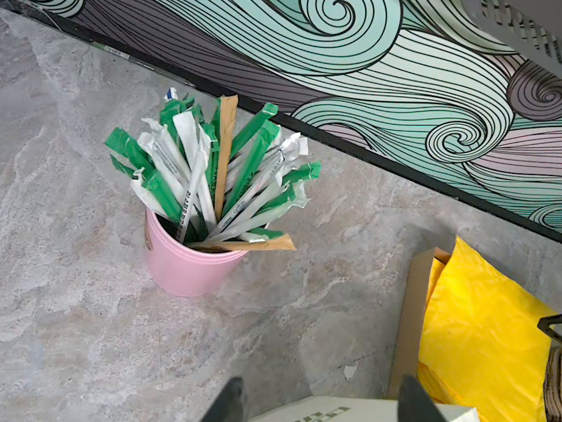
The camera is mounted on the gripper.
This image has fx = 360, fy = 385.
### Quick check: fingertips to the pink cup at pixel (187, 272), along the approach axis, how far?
20.1 cm

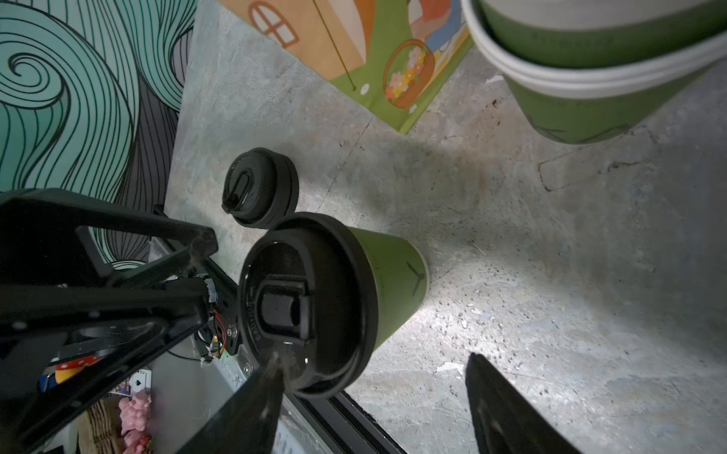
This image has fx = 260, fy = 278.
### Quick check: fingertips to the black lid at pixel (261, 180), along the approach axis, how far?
20.7 cm

